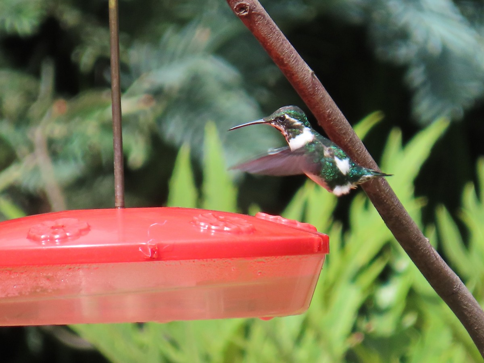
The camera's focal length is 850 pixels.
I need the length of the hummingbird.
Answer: roughly 7.0cm
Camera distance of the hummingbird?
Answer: roughly 36.2cm
